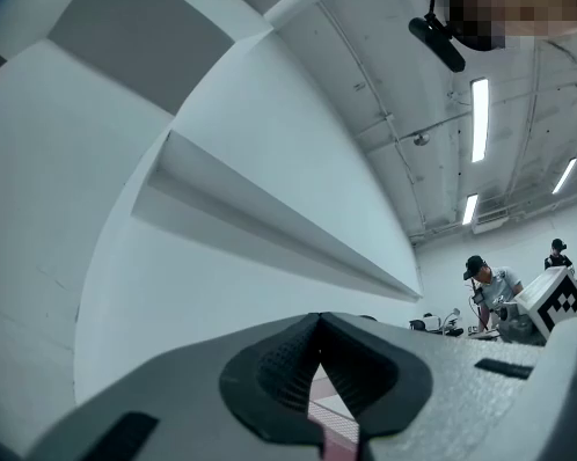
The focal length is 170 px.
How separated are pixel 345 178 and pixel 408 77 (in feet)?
5.309

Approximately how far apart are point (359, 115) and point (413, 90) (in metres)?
0.746

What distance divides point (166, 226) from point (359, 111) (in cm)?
204.9

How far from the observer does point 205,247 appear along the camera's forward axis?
19.17 inches

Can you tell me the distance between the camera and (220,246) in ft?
1.715

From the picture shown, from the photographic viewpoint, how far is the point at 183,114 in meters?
0.335

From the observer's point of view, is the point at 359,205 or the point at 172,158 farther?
the point at 359,205

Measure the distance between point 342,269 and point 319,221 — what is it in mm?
525

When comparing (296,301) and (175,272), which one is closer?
(175,272)

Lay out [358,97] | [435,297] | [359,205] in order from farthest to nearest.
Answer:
[435,297]
[358,97]
[359,205]

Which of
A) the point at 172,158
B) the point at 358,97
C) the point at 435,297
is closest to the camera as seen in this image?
the point at 172,158

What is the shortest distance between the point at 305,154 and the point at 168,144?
0.551m

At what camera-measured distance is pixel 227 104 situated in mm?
460

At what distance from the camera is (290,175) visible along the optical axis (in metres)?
0.609

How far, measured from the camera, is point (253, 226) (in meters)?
0.638

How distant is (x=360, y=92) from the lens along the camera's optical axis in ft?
4.585

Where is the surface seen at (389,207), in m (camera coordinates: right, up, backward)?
(1.585, 0.360, -2.451)

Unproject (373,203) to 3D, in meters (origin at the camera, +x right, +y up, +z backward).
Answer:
(0.828, 0.270, -1.570)

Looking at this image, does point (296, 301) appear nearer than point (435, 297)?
Yes

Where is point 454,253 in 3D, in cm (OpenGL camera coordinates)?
(451.9, -65.4, -351.7)

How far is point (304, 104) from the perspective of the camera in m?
0.946

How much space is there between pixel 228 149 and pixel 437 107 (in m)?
2.544

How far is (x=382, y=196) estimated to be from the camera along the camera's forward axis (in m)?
2.201
